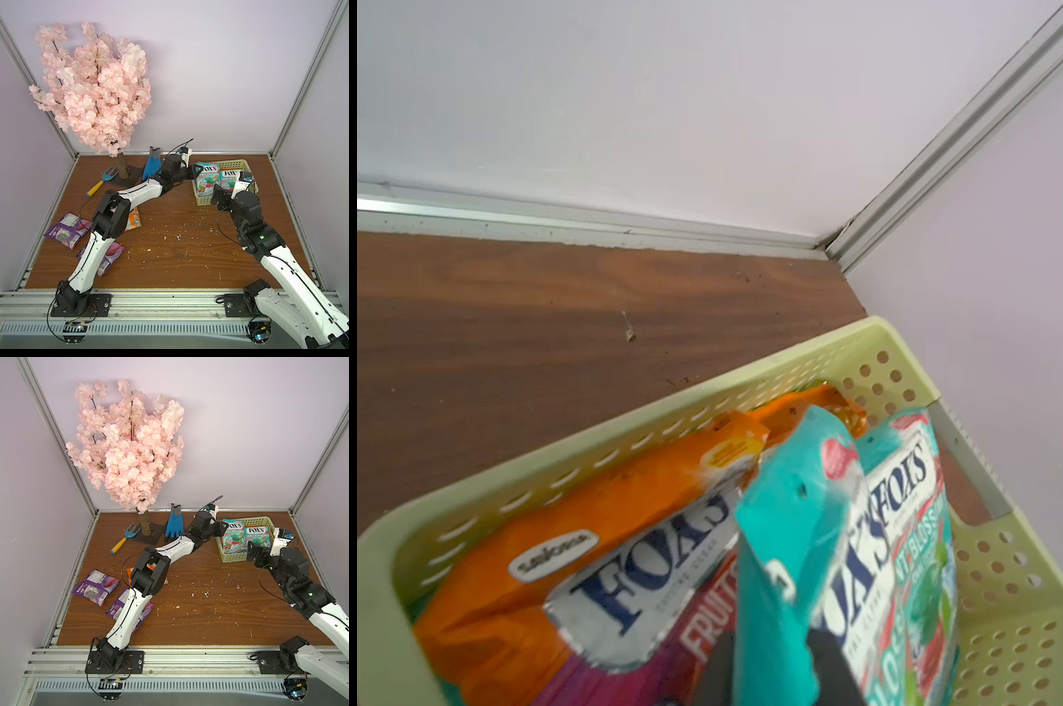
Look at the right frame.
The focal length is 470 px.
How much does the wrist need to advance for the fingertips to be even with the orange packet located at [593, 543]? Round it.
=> Around 4 centimetres forward.
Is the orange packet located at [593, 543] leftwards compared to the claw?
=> yes
